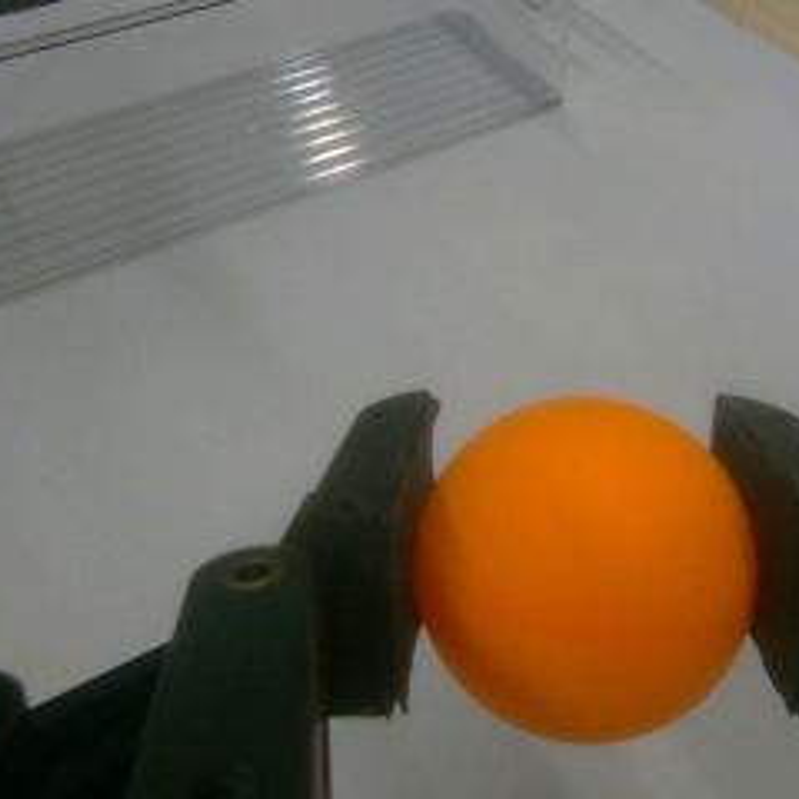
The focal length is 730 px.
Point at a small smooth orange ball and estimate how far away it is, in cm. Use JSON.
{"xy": [587, 557], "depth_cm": 7.3}
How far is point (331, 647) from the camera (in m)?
0.07
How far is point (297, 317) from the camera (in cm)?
22.8
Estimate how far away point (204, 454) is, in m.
0.20
